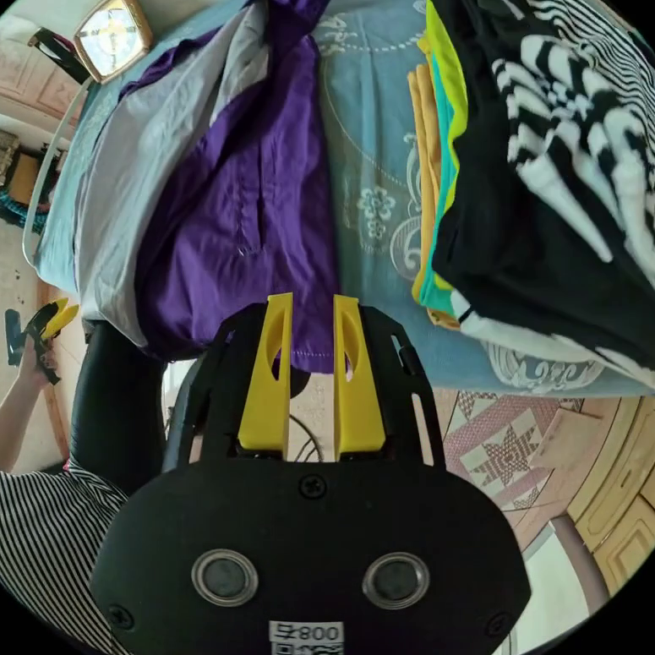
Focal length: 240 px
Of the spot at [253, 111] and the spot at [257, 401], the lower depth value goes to the spot at [257, 401].
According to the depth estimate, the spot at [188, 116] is 26.0 centimetres from the camera.
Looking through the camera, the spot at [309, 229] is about 24.4 centimetres away.
